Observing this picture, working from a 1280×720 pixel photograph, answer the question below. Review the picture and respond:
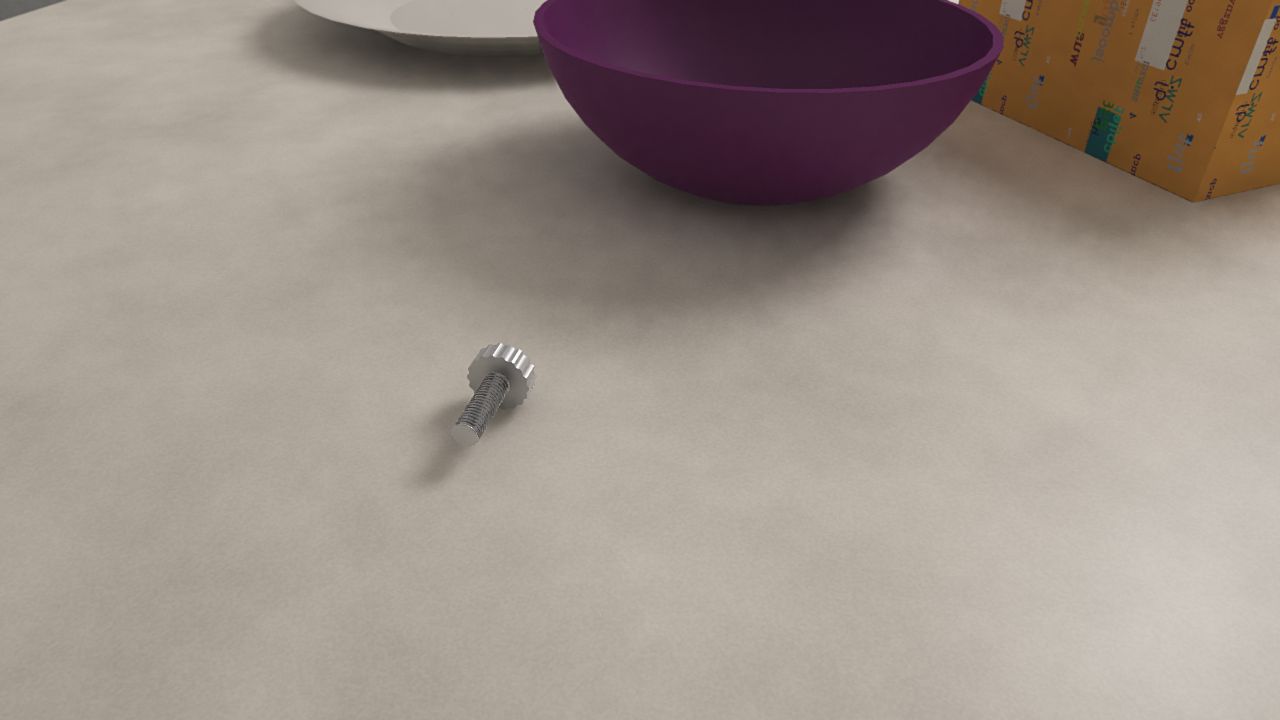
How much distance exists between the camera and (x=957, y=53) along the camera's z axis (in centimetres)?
30.5

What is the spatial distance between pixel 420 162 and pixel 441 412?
146 mm

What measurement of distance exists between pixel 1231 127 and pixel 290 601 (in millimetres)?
303

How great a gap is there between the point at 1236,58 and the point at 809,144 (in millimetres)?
144

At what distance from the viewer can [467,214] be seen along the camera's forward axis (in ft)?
0.937

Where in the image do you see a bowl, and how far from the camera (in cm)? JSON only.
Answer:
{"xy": [767, 51], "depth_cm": 35.6}

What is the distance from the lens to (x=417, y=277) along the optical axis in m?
0.252

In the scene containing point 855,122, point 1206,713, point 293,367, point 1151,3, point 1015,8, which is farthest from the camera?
point 1015,8

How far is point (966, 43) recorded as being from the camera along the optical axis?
0.301 metres

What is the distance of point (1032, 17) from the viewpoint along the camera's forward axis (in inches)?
13.58

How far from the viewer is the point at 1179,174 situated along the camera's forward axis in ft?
0.995

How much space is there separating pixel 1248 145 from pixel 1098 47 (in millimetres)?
60

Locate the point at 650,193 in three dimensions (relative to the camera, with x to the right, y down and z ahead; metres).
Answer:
(0.003, -0.055, 0.301)

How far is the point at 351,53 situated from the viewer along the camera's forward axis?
42.5 centimetres

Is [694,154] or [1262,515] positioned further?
[694,154]

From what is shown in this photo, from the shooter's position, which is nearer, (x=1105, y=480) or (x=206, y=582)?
(x=206, y=582)

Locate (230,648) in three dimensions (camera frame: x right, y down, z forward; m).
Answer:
(-0.067, 0.047, 0.150)

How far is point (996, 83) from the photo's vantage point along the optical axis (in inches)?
14.50
